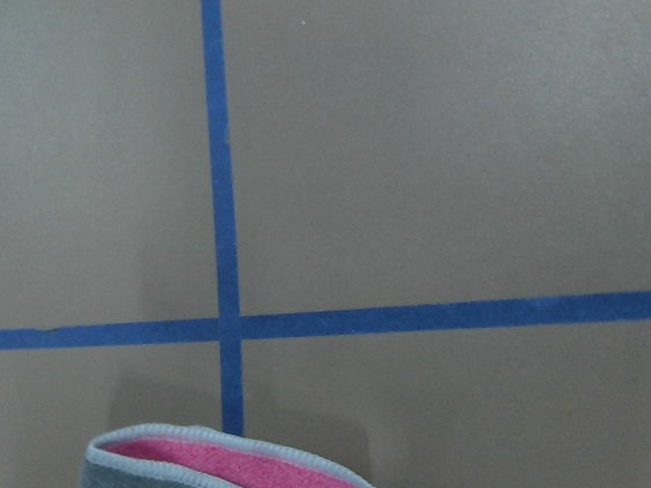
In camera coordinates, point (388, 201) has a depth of 22 centimetres.
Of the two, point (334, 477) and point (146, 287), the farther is point (146, 287).
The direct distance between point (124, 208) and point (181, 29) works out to 9 centimetres.
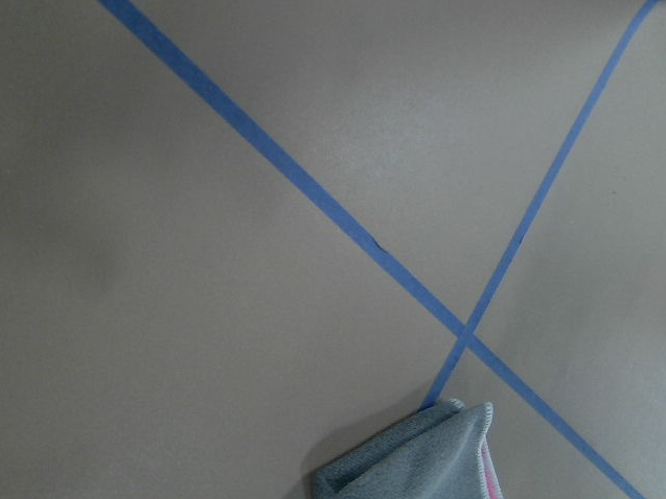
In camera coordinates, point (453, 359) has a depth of 33 centimetres.
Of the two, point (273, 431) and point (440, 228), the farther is point (440, 228).
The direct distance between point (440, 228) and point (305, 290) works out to 11 centimetres.
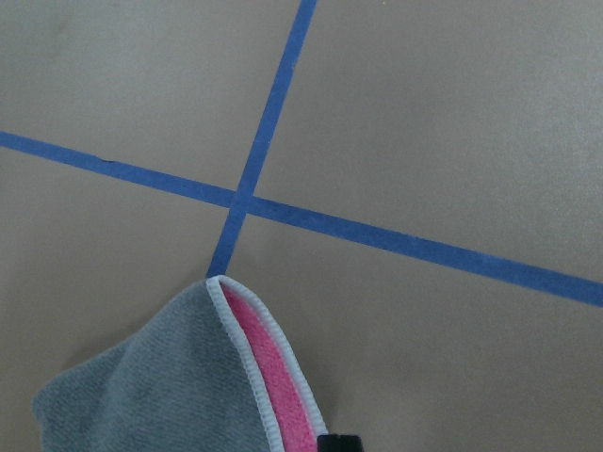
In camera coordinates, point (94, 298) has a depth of 24 centimetres.
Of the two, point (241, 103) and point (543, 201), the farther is point (241, 103).
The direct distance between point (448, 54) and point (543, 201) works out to 9 centimetres.
